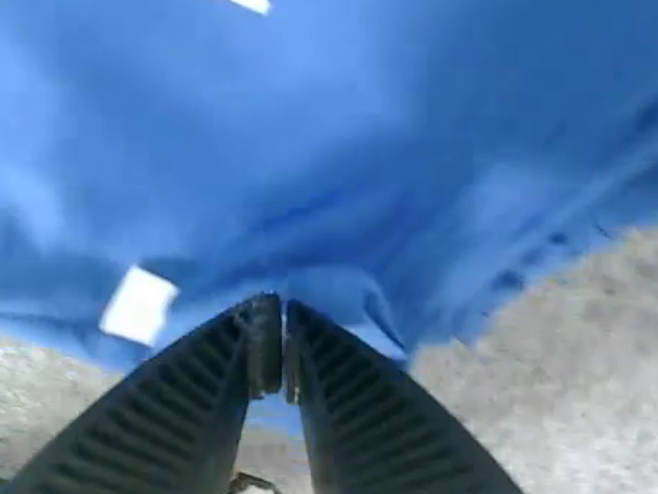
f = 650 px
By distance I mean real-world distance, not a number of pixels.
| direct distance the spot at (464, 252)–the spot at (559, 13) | 0.059 m |
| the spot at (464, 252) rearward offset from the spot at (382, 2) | 0.024 m |
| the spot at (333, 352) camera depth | 0.118 m |
